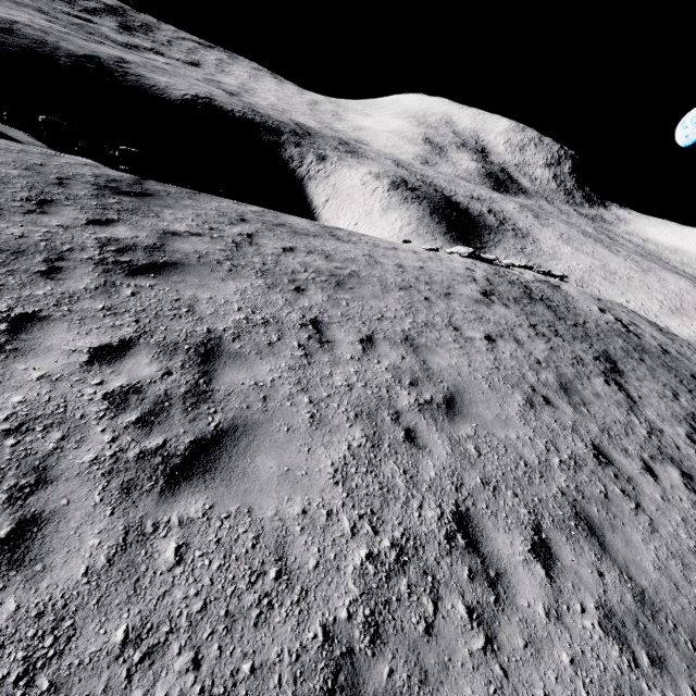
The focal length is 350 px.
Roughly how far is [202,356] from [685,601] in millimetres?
6920

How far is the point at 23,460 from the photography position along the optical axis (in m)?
3.02

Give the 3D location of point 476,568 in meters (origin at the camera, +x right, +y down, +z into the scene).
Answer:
(1.37, 2.33, 3.69)

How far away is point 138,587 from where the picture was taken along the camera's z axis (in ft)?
8.52

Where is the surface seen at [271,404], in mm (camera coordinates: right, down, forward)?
(-1007, 736, 4570)

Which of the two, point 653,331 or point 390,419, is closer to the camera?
point 390,419

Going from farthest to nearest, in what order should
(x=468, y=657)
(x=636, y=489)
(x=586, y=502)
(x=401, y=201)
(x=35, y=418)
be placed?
(x=401, y=201)
(x=636, y=489)
(x=586, y=502)
(x=35, y=418)
(x=468, y=657)

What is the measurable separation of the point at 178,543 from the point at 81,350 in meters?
2.72

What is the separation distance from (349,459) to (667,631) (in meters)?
3.98

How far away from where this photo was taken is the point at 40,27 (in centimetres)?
7456

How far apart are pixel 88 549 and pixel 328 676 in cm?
205

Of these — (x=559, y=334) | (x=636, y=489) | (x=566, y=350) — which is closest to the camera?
(x=636, y=489)

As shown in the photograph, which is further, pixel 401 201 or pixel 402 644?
pixel 401 201

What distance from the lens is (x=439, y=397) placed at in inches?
240

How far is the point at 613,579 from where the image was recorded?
420 cm

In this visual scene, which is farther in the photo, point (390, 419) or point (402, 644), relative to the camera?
point (390, 419)

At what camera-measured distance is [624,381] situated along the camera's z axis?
10.2 meters

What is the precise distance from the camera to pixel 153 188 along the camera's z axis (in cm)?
973

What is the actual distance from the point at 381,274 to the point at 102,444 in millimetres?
8351

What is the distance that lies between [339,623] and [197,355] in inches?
140

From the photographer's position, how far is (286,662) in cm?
255

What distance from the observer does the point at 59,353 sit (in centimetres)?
404

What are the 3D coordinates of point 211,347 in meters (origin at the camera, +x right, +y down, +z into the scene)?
(-1.98, -0.01, 5.06)
